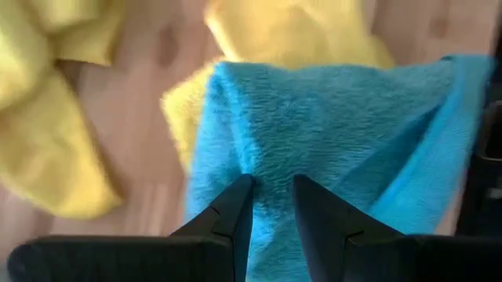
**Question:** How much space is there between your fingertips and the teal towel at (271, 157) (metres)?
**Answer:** From the end effector fingertips to the teal towel at (271, 157) it is 0.014 metres.

